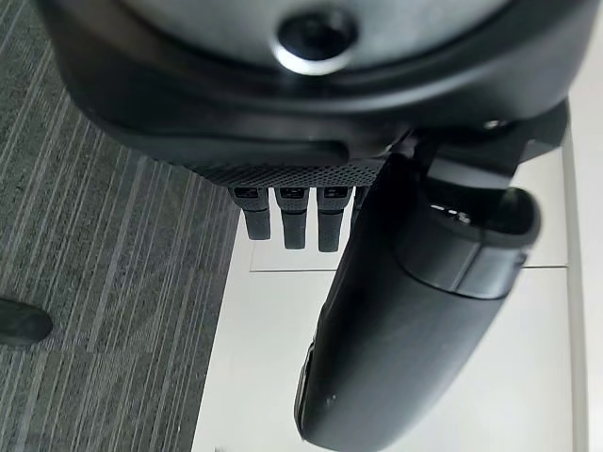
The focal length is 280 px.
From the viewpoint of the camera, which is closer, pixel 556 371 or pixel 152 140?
pixel 152 140

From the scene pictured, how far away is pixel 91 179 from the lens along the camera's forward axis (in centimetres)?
54.4

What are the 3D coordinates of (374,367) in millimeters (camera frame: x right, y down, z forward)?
(13, 29, 65)

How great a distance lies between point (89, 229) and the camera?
0.542 m

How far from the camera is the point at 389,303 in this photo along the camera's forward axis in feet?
0.192

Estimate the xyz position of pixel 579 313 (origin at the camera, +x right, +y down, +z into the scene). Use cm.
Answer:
(29.3, 8.3, 31.6)

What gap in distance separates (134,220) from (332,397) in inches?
26.03

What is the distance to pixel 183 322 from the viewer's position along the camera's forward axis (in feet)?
2.232

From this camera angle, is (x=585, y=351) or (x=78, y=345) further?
(x=78, y=345)

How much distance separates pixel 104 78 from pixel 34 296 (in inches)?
24.60

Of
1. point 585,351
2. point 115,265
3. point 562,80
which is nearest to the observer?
point 562,80

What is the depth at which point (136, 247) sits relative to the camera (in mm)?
604

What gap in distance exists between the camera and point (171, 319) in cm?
65.8

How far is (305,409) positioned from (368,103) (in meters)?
0.080

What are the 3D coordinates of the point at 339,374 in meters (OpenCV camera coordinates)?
(0.006, 0.033, 0.069)

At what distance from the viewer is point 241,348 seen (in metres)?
0.649

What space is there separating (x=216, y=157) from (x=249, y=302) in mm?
649

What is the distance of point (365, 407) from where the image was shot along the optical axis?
70 mm

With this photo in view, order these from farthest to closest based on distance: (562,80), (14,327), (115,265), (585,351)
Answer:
(115,265) > (14,327) > (585,351) > (562,80)

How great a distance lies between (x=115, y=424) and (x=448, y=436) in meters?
0.615

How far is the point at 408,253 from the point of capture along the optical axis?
0.179 feet

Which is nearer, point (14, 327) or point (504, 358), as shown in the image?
point (504, 358)

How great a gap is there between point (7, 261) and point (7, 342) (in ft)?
0.422
